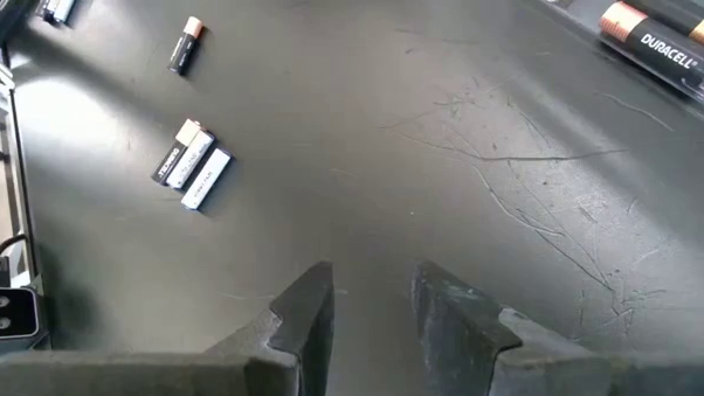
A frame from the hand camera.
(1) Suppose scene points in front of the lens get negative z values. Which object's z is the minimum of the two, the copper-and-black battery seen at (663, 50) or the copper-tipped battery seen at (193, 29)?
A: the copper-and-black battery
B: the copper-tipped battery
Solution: B
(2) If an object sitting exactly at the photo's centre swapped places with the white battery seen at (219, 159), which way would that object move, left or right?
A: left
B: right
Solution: A
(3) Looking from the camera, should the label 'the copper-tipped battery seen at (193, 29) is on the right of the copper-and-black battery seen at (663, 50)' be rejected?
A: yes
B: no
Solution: A
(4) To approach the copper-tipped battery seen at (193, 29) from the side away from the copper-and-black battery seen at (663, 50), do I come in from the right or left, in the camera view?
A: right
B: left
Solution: B
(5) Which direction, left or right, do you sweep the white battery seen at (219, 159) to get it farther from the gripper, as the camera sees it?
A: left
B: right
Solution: A
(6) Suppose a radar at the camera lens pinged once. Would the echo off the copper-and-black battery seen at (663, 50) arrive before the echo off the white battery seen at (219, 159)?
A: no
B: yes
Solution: B
